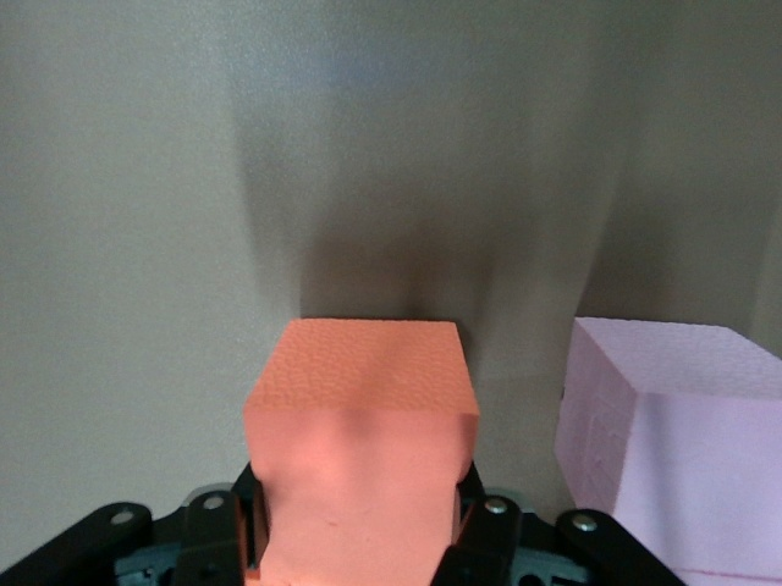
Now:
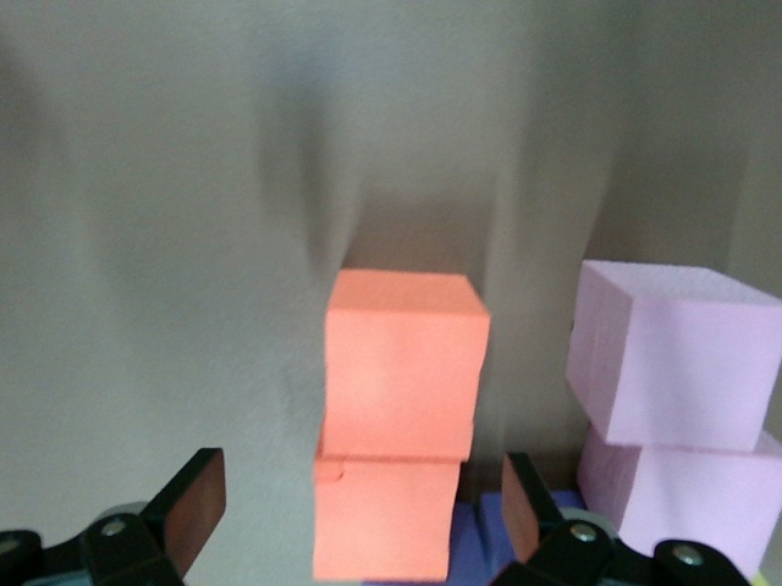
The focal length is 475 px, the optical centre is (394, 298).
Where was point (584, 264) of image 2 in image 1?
[577, 322]
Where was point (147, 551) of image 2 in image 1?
on the gripper
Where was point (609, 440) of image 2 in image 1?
hidden
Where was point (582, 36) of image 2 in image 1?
[573, 43]
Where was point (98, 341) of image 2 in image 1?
out of view
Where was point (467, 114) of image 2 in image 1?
[429, 141]
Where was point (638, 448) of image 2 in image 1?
hidden
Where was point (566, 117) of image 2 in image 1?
[554, 145]
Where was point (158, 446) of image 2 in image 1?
hidden
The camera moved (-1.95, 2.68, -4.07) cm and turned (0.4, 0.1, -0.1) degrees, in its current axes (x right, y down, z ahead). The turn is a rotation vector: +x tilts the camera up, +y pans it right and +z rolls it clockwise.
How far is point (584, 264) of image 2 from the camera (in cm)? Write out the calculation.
Match in image 1: (577, 322)
Lens distortion: small
Corrected for the turn = (577, 322) rotated by (-0.4, -0.1, 0.1) degrees = (576, 326)
Parallax in y = 326 − 264 = 62 px
Pixels from centre = 326 − 298 = 28 px
Depth = (focal length × move down − pixels from centre × move ahead) / parallax = (475 × 2.68 − 28 × (-4.07)) / 62 = (1273 − (-113.96)) / 62 = 1386.96 / 62 = 22.4 cm
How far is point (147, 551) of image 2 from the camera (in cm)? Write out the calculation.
Match in image 1: it moves with the camera, so can't triangulate
Depth by eye ≈ 9.5 cm
